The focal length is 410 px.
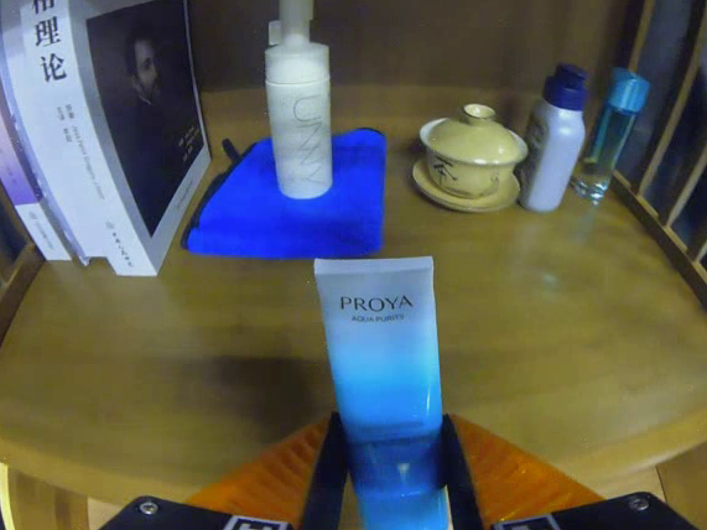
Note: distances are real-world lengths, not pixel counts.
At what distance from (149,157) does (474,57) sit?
0.29m

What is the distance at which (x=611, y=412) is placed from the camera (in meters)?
0.18

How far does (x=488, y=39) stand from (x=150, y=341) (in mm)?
386

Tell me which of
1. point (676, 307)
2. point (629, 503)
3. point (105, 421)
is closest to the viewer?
point (629, 503)

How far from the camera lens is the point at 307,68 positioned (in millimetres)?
226

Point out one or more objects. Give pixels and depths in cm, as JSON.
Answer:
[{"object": "folded blue cloth", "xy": [294, 204], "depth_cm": 28.7}, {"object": "white pump bottle", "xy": [300, 99], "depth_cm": 24.2}, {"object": "light blue cap", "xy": [627, 91], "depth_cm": 24.4}, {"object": "wooden countertop", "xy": [580, 334], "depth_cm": 22.4}, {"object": "lidded yellow cup", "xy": [472, 151], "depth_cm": 26.9}, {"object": "dark blue cap", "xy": [566, 89], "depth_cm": 23.6}]

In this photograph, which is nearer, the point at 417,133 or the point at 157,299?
the point at 157,299

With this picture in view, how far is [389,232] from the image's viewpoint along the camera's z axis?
0.30m

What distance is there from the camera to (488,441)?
113 mm

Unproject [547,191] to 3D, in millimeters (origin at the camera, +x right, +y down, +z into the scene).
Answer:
(156, -68, 295)

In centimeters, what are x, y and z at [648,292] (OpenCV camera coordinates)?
(21.8, 2.6, 24.5)

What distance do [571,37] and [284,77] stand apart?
28.2 cm

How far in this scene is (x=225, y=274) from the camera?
0.870ft

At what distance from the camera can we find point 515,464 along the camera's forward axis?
0.10 m

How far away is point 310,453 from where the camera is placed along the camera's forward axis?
0.367 feet

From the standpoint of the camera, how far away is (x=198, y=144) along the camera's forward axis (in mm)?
338

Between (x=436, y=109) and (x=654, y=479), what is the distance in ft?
1.27
